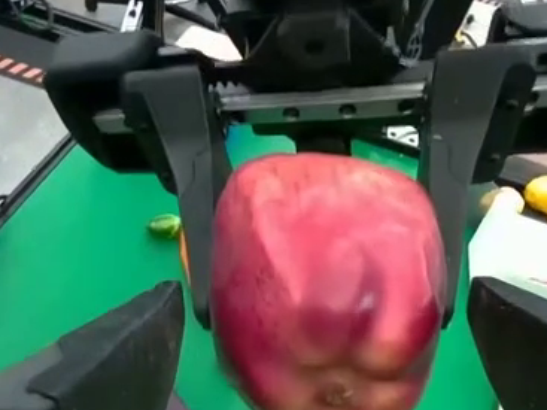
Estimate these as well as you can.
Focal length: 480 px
Prompt: Work out how far the spot at pixel [482, 151] is from the camera's viewpoint. A rough figure will do. Say it as you would aloud.
Response: Sixteen centimetres.

Prompt: What distance is the spot at pixel [406, 221] from the camera at? A rough figure will do. Say it as you would aloud.
Response: Eleven centimetres.

Prompt: Need the farther of the spot at pixel [193, 99] and the spot at pixel [274, 125] from the camera.
Response: The spot at pixel [274, 125].

Prompt: Do you think the spot at pixel [546, 115] or the spot at pixel [525, 343] is closer to the camera?
Response: The spot at pixel [525, 343].

Prompt: The spot at pixel [148, 100] is how far from the camera? A rough figure will do. Say it as you would aloud.
Response: Fifteen centimetres.

